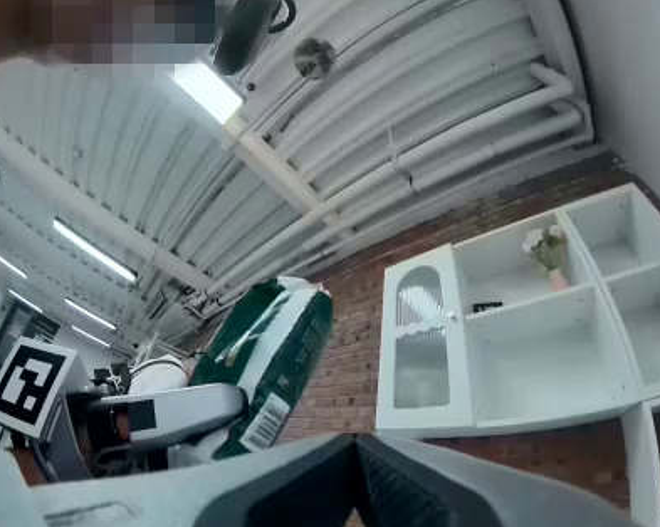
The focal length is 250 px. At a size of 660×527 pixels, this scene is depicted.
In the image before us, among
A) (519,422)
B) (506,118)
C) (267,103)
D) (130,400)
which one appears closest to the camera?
(130,400)

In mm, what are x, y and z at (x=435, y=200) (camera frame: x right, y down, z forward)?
(646, -406, 1495)

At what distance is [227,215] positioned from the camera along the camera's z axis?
8.125 ft

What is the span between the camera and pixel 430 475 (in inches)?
2.29

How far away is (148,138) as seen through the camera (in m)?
1.878

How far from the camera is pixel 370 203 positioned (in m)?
1.624

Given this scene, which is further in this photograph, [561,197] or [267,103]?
[267,103]

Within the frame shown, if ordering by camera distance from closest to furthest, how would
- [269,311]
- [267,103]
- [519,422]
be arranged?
[269,311] → [519,422] → [267,103]

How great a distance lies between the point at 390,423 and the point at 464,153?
142.3 cm

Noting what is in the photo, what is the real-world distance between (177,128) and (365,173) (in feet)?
4.979

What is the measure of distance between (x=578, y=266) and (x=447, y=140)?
90.5 cm

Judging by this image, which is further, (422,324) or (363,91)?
(363,91)

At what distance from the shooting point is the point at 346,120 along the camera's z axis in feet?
5.330

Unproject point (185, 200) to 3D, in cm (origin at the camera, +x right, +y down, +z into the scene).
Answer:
(-142.3, -64.6, 238.2)

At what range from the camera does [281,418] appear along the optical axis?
17.7 cm

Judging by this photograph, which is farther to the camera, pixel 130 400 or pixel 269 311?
pixel 269 311

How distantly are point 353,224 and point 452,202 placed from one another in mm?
659

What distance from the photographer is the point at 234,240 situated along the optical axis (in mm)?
2737

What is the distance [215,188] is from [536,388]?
2.595 m

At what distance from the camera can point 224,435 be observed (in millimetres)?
150

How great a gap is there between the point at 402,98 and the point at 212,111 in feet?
3.621

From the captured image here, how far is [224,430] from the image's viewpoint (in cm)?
15.2

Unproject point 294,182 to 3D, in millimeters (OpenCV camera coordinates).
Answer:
(-268, -614, 1908)
